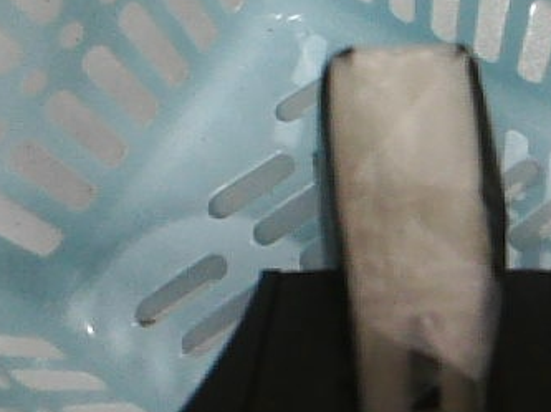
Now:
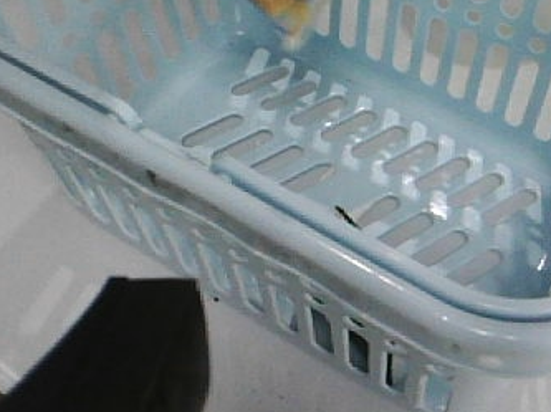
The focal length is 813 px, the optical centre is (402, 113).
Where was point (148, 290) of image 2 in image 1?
on the gripper
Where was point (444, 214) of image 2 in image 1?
out of view
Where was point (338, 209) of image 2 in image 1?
hidden
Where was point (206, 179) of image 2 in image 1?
out of view
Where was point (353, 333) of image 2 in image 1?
out of view
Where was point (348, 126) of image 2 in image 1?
hidden
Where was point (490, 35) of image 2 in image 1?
out of view
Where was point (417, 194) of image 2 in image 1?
out of view
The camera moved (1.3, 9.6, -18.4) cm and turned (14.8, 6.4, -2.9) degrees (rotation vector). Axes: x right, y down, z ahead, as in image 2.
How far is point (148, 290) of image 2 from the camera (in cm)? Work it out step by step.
Match in image 1: it moves with the camera, so can't triangulate
Depth by eye ≈ 10.2 cm
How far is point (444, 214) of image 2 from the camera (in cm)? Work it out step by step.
Match in image 1: out of view, so can't triangulate
Depth by eye ≈ 46.0 cm
